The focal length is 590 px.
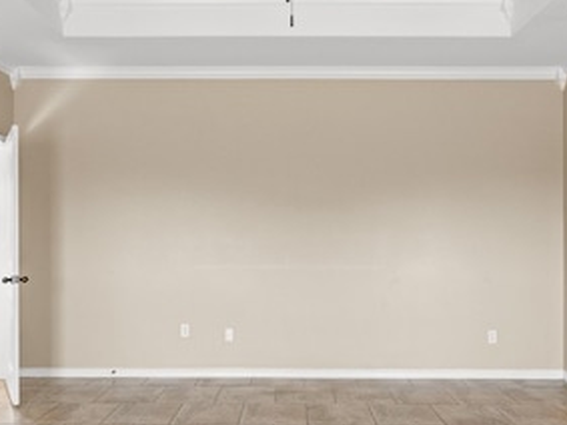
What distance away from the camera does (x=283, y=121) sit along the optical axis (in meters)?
5.61

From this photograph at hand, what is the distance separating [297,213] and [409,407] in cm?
207

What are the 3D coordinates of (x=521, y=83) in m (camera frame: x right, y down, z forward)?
(2.21, -1.17, 5.61)

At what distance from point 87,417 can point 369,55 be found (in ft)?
12.1

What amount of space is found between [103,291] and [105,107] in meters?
1.72

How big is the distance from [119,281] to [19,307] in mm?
896

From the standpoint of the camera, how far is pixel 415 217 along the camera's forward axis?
5.51 m

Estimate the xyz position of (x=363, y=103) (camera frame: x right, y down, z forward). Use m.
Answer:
(0.75, -0.99, 5.62)

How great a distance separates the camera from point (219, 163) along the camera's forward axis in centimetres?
559

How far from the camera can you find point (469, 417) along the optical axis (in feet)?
13.3

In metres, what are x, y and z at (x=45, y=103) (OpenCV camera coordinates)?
(-2.21, -0.99, 5.64)

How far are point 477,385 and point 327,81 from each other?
3084mm

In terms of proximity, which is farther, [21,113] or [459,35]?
[21,113]

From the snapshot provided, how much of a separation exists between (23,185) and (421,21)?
381cm

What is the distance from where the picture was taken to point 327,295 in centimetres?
545

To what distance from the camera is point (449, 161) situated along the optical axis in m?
5.55

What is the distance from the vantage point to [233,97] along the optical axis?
5634 mm

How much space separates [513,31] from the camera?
15.4ft

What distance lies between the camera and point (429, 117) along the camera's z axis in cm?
559
